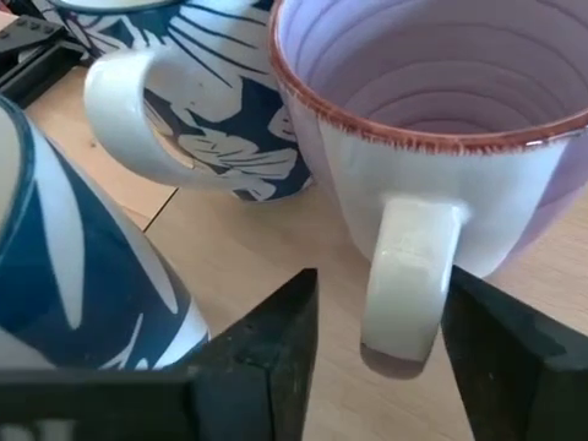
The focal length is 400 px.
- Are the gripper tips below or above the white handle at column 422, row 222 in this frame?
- In the frame, the gripper tips are below the white handle at column 422, row 222.
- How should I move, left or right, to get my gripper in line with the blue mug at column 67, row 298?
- It's left for the blue mug at column 67, row 298.
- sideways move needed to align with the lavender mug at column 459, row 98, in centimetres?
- Approximately 3.2 centimetres to the right.
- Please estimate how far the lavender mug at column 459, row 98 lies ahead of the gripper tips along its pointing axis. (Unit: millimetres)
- Close to 50 millimetres.
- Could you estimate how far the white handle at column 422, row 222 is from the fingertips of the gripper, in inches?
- The white handle at column 422, row 222 is 1.4 inches away.
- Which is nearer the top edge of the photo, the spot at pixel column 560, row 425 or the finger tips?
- The finger tips are closer to the top edge than the spot at pixel column 560, row 425.
